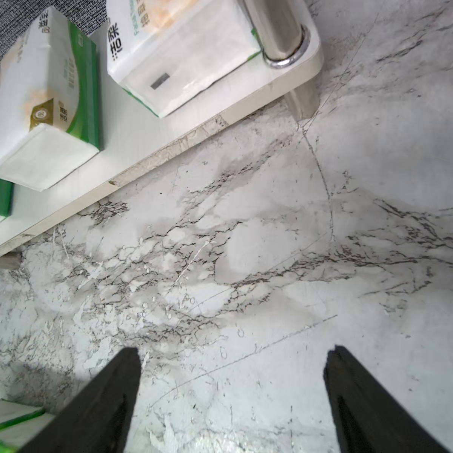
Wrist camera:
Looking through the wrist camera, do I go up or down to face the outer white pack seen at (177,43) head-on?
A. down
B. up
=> B
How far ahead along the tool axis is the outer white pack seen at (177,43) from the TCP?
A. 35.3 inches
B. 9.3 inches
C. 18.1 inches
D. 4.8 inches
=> D
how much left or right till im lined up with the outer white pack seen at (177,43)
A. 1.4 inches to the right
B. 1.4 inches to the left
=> B
